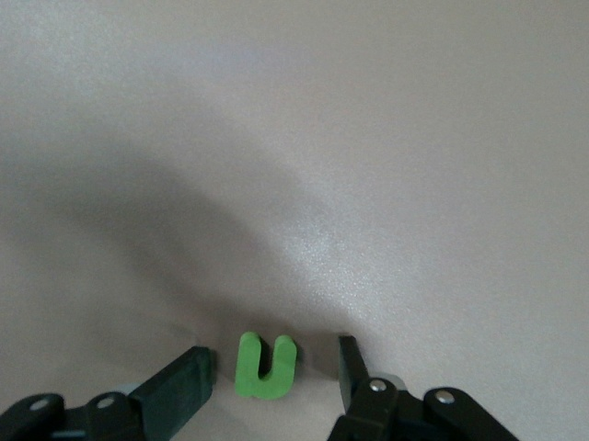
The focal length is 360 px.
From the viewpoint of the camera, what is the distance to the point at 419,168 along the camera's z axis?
156 millimetres

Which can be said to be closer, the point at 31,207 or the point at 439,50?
the point at 31,207

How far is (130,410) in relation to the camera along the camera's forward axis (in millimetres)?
102

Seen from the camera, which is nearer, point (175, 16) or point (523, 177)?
point (175, 16)

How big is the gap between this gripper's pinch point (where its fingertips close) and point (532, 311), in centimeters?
12.2

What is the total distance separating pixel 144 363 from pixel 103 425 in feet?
0.13

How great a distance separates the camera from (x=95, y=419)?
102 millimetres

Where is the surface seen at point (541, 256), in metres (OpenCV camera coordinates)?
(0.114, 0.016, 0.164)

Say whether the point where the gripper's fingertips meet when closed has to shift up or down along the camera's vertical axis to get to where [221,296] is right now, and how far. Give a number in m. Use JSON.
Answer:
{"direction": "up", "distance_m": 0.029}

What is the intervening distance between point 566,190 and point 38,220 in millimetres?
229

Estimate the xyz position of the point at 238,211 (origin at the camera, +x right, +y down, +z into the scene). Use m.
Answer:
(-0.024, -0.004, 0.146)

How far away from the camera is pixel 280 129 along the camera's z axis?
14.8 cm

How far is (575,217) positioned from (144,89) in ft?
0.66

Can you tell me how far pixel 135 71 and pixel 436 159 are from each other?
0.430ft

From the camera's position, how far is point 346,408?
133 mm

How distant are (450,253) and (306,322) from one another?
0.233 feet

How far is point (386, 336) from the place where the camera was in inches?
6.08

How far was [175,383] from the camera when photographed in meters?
0.12

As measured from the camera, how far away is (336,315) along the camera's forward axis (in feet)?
0.50

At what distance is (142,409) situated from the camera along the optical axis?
0.10 meters

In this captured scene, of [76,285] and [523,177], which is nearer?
[76,285]

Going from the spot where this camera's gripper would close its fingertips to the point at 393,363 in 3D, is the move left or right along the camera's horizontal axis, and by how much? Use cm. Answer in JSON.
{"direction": "right", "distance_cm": 5.3}

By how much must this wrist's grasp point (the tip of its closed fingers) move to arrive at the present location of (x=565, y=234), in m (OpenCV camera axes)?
(0.138, -0.054, 0.002)

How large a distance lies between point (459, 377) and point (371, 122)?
12.0cm

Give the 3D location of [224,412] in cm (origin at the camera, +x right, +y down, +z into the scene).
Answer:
(-3.0, 7.8, 14.5)
